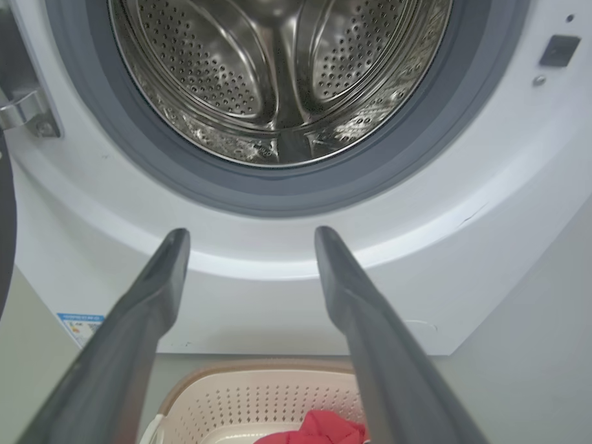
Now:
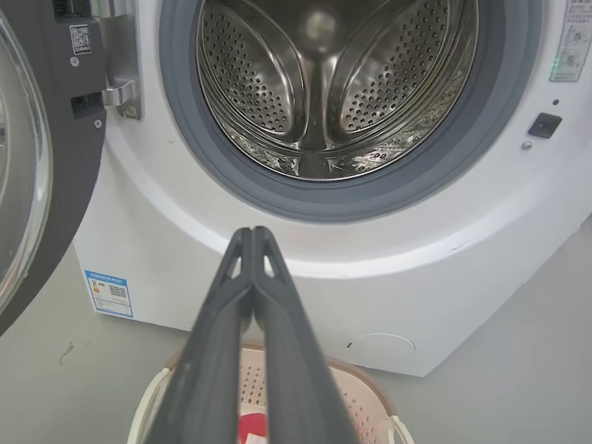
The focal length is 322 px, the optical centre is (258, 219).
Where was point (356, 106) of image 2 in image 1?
[328, 70]
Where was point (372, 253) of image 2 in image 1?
[371, 239]
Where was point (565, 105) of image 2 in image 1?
[582, 21]
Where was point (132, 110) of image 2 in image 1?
[47, 127]
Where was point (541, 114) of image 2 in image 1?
[553, 38]
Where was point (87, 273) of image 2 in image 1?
[60, 316]
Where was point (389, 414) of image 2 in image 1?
hidden
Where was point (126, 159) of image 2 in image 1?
[55, 185]
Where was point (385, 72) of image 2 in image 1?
[354, 26]
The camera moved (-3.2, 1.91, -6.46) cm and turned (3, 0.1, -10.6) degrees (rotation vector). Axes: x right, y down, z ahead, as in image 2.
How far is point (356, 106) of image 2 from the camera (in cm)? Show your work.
Match in image 1: (328, 70)
Lens distortion: small
With the camera's turn undone = (328, 70) rotated by (-3, -0.1, 10.6) degrees = (350, 105)
Shift in x = 350 - 356 = -6 px, too small to triangulate
Depth ≈ 69.3 cm
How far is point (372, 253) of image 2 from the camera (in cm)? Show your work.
Match in image 1: (371, 239)
Lens distortion: small
With the camera's turn undone = (371, 239) rotated by (-3, -0.1, 10.6) degrees = (364, 276)
Shift in y = 276 - 253 = 23 px
Pixels from centre = 276 - 219 = 57 px
Depth = (focal length * move down - pixels from centre * move ahead) / shift = (322 * 1.91 - 57 * (-6.46)) / 23 = (615.02 - (-368.22)) / 23 = 983.24 / 23 = 42.7 cm
